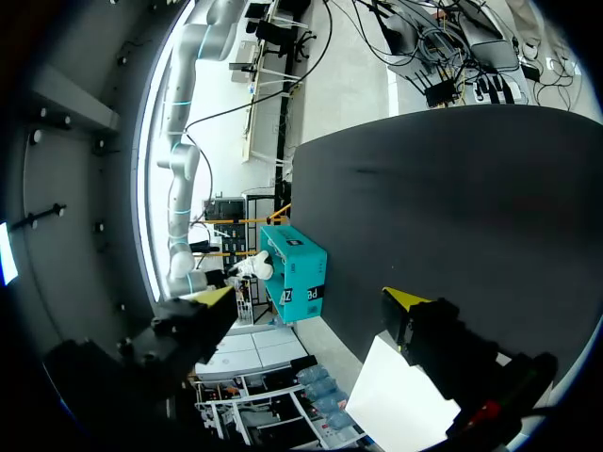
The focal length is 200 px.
What is the Euclidean distance between the surface at column 334, row 203 and the surface at column 304, row 261? (in metres) Tell me briefly. Around 0.21 meters.
What's the as-the-crow-flies distance from the surface at column 237, row 368 to the surface at column 340, row 63? (in metres) Tell me briefly. ~4.35 meters
Let me know whether the surface at column 237, row 368 is farther from the camera than 1.7 meters. Return a boolean. True
How far from the camera would you say the surface at column 334, row 203 is? (in metres) Answer in a sentence. The depth is 0.64 meters.
How far are the surface at column 153, row 304 and the surface at column 198, row 94 from each other? (in metres) Tell me briefly. Estimated: 3.85 meters.
Estimate the distance from the camera to the surface at column 226, row 378. (in metres) Tell me briefly. Close to 2.13 meters.
